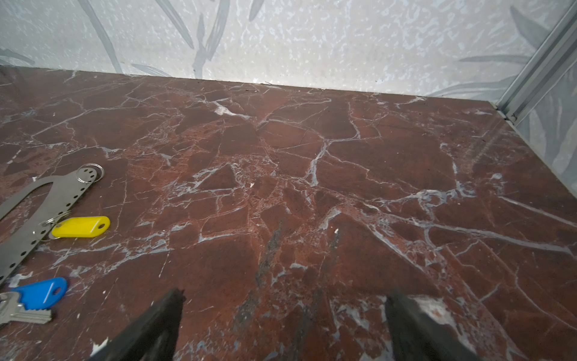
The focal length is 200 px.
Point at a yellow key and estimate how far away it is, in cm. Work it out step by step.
Position in the image: (81, 227)
Edges: (52, 228), (109, 226)
Span in the image = sqrt((109 - 52)^2 + (228 - 226)^2) = 57 px
Actual span: about 5.2 cm
Depth = focal length * actual span / span in the image = 200 * 5.2 / 57 = 18.2 cm
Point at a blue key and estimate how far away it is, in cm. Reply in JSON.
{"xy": [41, 293], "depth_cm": 16.0}
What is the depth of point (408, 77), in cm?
37.4
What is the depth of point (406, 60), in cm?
35.9
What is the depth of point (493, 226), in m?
0.194
